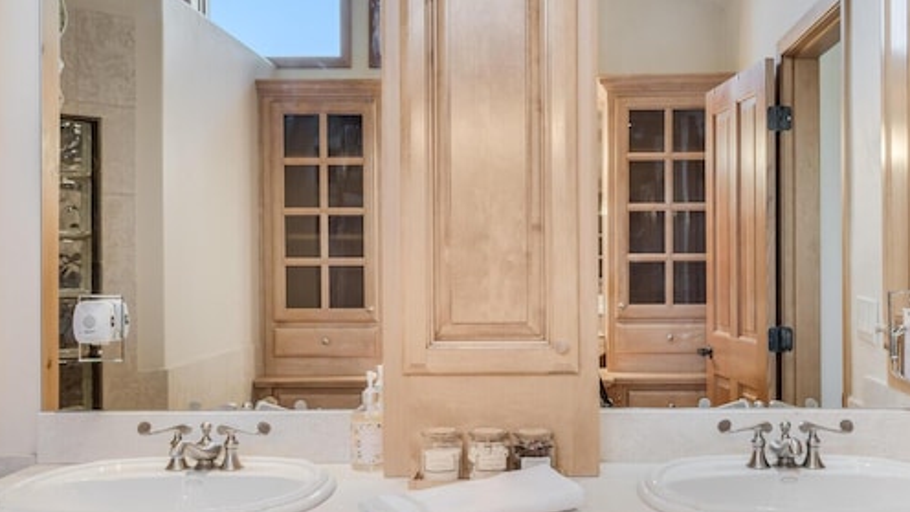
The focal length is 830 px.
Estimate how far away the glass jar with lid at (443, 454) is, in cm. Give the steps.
Opposite edges: (440, 427), (440, 482)
True size ≈ 11.1 cm
Apparent size = 482 − 427 = 55 px
Depth = focal length × true size ÷ apparent size = 830 × 11.1 ÷ 55 = 167.5 cm
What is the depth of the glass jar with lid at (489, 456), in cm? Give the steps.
Opposite edges: (487, 428), (487, 476)
True size ≈ 9.7 cm
Apparent size = 476 − 428 = 48 px
Depth = focal length × true size ÷ apparent size = 830 × 9.7 ÷ 48 = 167.7 cm
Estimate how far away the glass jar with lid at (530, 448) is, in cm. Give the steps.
Opposite edges: (512, 448), (556, 448)
True size ≈ 9.0 cm
Apparent size = 556 − 512 = 44 px
Depth = focal length × true size ÷ apparent size = 830 × 9.0 ÷ 44 = 169.8 cm
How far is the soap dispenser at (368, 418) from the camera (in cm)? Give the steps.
Opposite edges: (368, 370), (368, 472)
True size ≈ 21.9 cm
Apparent size = 472 − 370 = 102 px
Depth = focal length × true size ÷ apparent size = 830 × 21.9 ÷ 102 = 178.2 cm
